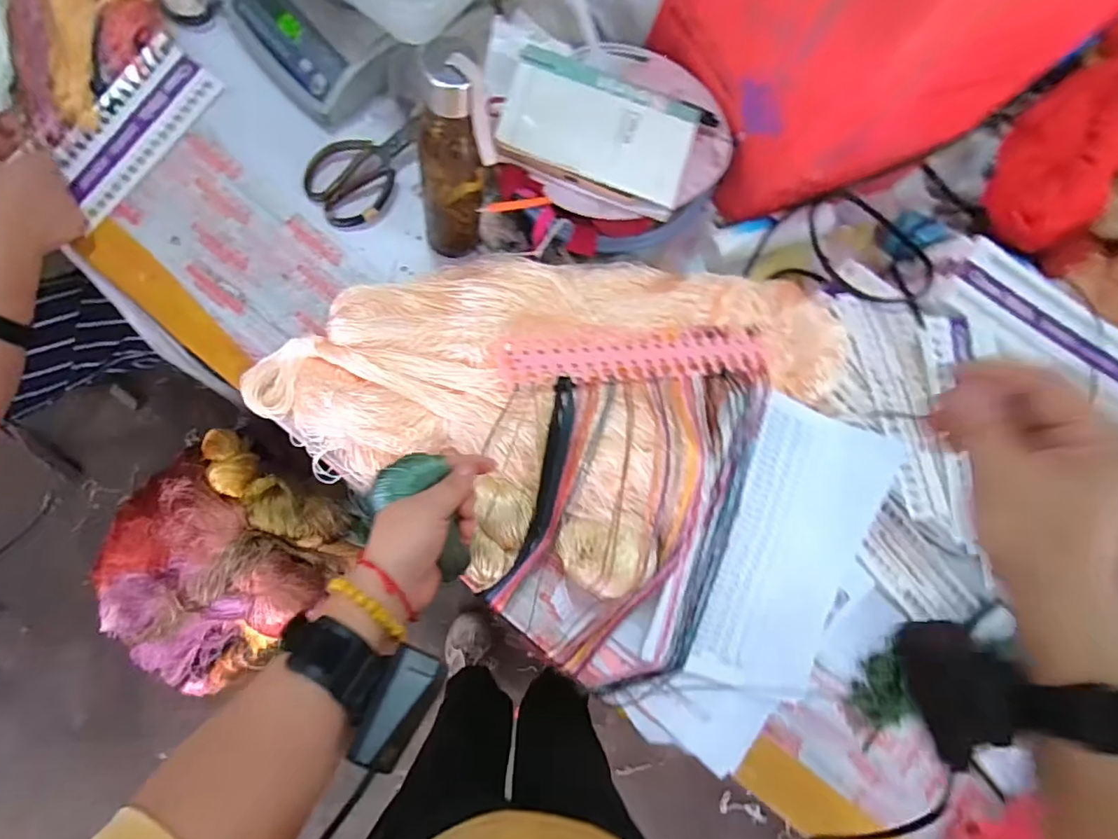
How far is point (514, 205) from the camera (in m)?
0.562
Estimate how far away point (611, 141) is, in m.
0.556
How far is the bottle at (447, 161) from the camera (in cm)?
52.1
